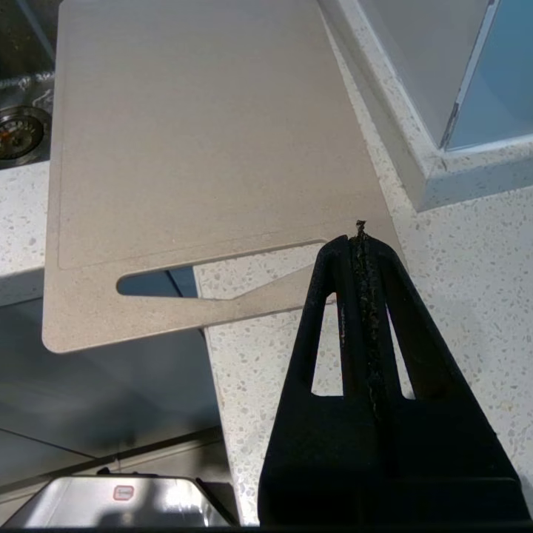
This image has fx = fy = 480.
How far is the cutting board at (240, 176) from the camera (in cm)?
36.6
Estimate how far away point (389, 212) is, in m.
0.351
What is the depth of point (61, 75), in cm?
41.3
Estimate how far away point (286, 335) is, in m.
0.311
